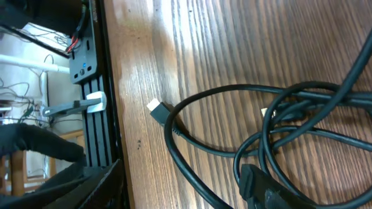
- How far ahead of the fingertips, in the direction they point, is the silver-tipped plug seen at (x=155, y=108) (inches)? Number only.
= 5.0
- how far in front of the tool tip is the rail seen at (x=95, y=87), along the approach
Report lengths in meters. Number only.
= 0.181
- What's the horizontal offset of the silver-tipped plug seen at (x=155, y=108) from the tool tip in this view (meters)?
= left 0.034
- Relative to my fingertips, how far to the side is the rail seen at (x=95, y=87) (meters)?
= left 0.128
